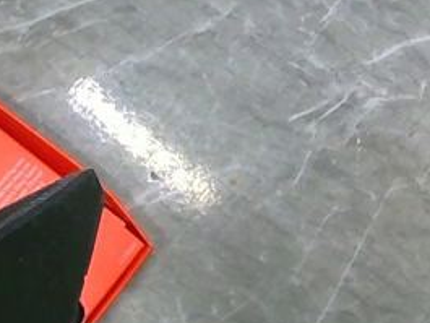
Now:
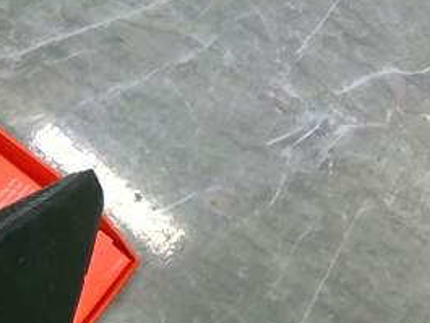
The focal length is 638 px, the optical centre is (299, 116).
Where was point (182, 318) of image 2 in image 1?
[200, 304]
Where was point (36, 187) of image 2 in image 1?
[43, 170]
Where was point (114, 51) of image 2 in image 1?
[126, 20]
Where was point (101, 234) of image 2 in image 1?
[113, 217]
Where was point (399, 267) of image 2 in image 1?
out of view
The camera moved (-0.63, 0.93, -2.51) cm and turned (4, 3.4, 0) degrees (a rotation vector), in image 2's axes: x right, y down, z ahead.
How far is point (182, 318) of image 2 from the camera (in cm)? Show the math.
Match in image 1: (200, 304)
Lens distortion: small
Corrected for the turn = (200, 304) rotated by (-4, -3.4, 0) degrees = (158, 356)
Parallax in y = 356 - 318 = 38 px
Pixels from centre = 356 - 116 = 240 px
Depth = (focal length * move down - pixels from centre * move ahead) / parallax = (638 * 0.93 - 240 * (-2.51)) / 38 = (593.34 - (-602.4)) / 38 = 1195.74 / 38 = 31.5 cm
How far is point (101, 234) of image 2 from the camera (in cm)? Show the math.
Match in image 1: (113, 217)
Lens distortion: small
Corrected for the turn = (113, 217) rotated by (-4, -3.4, 0) degrees = (68, 266)
Parallax in x = 68 - 101 = -33 px
Pixels from centre = 68 - 299 = -231 px
Depth = (focal length * move right - pixels from centre * move ahead) / parallax = (638 * (-0.63) - (-231) * (-2.51)) / (-33) = (-401.94 - 579.81) / (-33) = -981.75 / (-33) = 29.8 cm
